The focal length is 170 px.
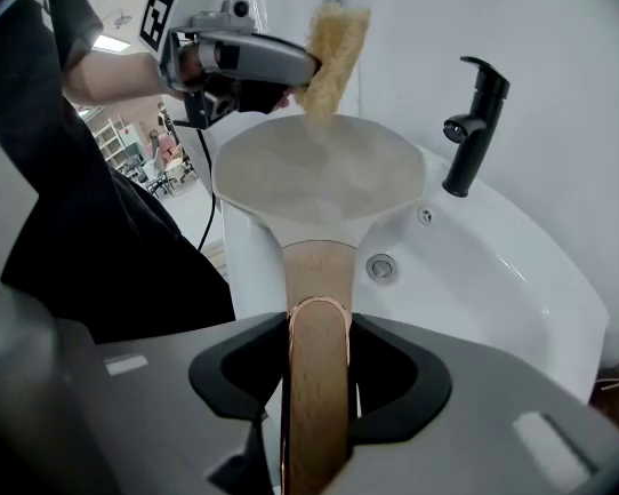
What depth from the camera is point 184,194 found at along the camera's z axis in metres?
2.24

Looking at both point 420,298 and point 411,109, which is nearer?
point 420,298

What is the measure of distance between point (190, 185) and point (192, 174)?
0.33 meters

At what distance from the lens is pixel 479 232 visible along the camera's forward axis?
0.553 feet

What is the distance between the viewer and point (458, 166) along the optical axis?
18.0 centimetres

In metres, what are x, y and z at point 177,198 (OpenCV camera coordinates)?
(-2.013, -0.702, 2.228)

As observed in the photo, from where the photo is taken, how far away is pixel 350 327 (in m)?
0.10

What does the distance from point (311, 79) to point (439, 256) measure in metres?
0.28

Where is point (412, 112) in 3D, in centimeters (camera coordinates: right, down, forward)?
(22.5, -29.4, 27.5)

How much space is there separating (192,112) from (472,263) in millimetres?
386

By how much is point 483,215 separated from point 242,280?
0.33 meters

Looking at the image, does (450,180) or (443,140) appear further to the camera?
(443,140)

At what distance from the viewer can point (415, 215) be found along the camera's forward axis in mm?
248

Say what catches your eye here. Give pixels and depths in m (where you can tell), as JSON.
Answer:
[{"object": "drain", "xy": [379, 268], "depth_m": 0.283}, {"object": "sponge", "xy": [335, 45]}]

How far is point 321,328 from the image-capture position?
98 mm

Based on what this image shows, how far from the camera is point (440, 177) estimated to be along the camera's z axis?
232 millimetres

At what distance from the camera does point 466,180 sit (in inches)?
7.17

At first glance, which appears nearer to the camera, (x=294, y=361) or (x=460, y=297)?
(x=294, y=361)
